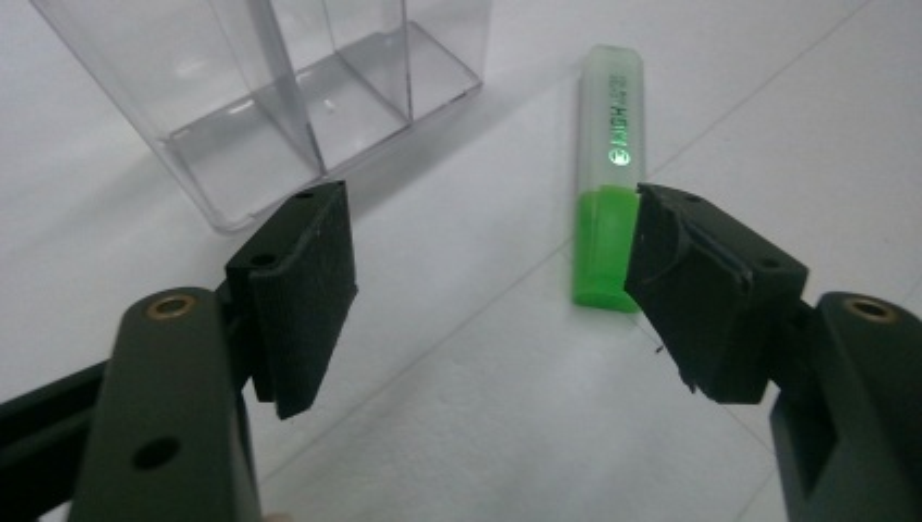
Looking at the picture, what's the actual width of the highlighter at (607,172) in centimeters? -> Roughly 2.4 centimetres.
